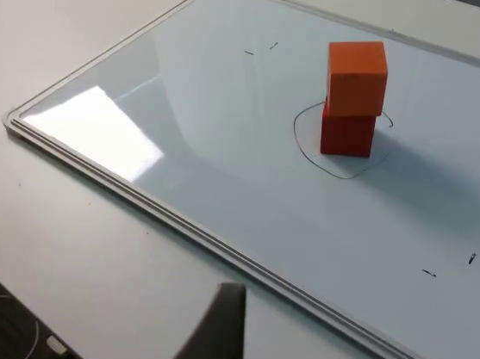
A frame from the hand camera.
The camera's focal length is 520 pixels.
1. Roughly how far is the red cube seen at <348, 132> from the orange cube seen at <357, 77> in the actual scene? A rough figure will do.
approx. 0.06m
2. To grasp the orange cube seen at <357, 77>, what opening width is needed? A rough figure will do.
approx. 0.05m
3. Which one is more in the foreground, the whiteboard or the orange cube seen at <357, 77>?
the orange cube
